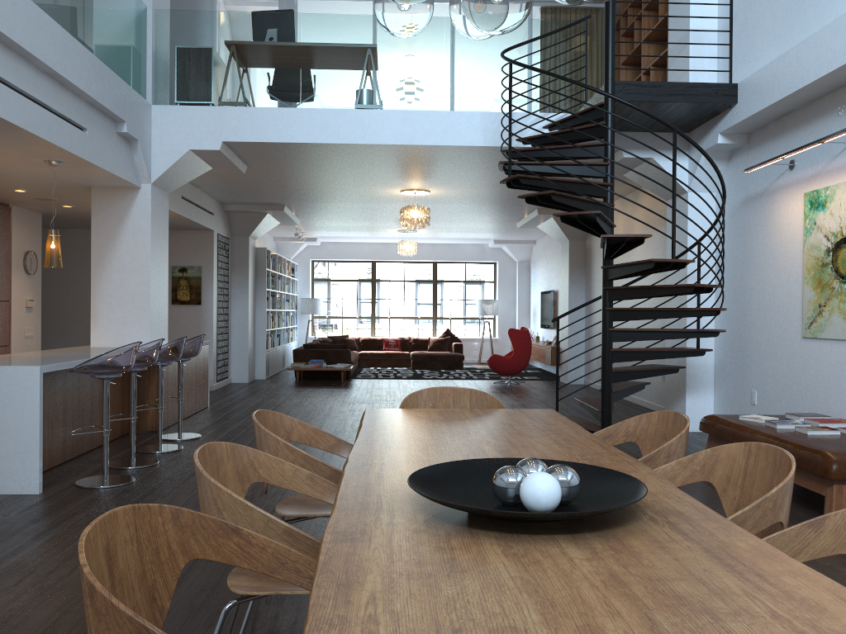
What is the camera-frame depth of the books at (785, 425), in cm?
519.3
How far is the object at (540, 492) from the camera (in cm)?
175.3
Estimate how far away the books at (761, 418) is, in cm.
551.0
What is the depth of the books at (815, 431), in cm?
493.1
